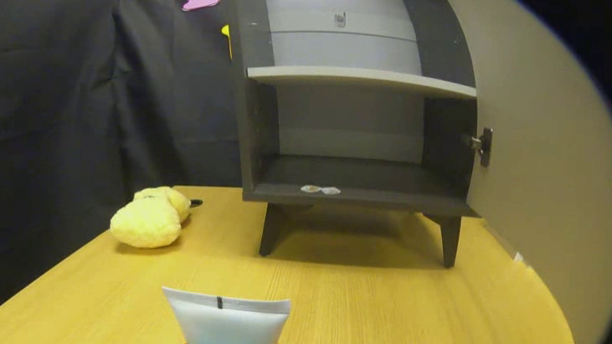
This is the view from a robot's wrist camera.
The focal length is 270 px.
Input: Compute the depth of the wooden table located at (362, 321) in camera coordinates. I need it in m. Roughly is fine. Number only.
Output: 0.28
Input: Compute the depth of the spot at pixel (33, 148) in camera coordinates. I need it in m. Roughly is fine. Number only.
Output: 0.52
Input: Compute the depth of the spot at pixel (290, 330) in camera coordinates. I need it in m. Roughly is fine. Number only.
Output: 0.26
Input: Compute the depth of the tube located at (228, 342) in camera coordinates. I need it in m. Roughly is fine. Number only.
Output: 0.08
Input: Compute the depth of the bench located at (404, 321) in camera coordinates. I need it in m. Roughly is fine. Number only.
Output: 0.28
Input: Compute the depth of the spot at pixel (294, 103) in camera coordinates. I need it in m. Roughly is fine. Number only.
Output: 0.60
